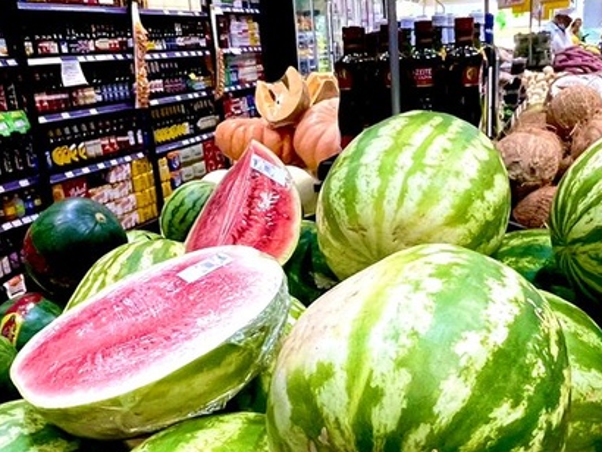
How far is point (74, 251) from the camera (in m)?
1.680
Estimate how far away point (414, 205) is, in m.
1.185
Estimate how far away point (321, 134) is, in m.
2.635
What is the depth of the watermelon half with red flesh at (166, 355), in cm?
91.4
